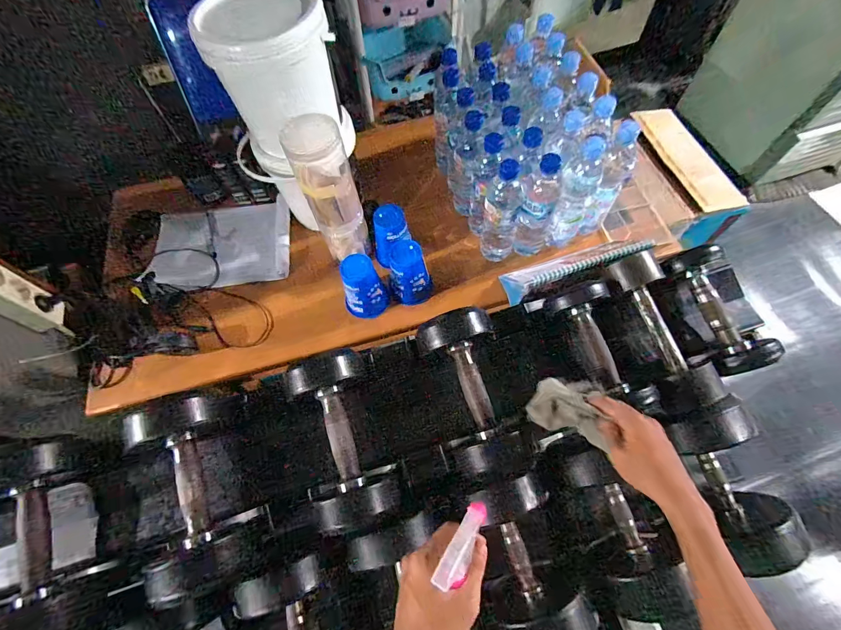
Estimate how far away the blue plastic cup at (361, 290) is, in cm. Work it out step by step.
Endpoints: (359, 253), (370, 319)
Actual size: about 12.2 cm
Size in pixels = sqrt((370 - 359)^2 + (319 - 253)^2) = 67 px
Focal length: about 380 px
Depth = focal length * actual size / size in pixels = 380 * 12.2 / 67 = 69.2 cm
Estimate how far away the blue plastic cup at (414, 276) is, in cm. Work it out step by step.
Endpoints: (397, 241), (417, 304)
Actual size: about 12.5 cm
Size in pixels = sqrt((417 - 397)^2 + (304 - 241)^2) = 66 px
Depth = focal length * actual size / size in pixels = 380 * 12.5 / 66 = 72.0 cm
